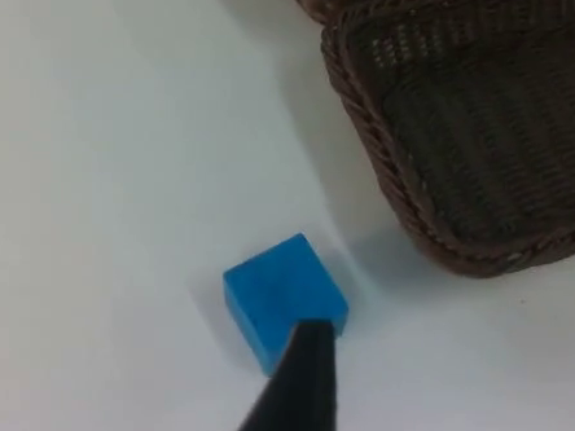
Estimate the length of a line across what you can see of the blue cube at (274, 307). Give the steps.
Actual size ~ 5.5 cm
Edge pixels: (240, 327), (329, 277)
Size in the image = sqrt((329 - 240)**2 + (327 - 277)**2) = 102 px
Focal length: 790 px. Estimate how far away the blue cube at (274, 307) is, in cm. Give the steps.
Distance from the camera = focal length * actual size / size in the image = 790 * 5.5 / 102 = 42.6 cm
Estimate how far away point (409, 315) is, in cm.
46.1
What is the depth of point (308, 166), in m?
0.510
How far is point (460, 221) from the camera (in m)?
0.476
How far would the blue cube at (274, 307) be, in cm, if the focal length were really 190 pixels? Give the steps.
Distance from the camera = focal length * actual size / size in the image = 190 * 5.5 / 102 = 10.2 cm
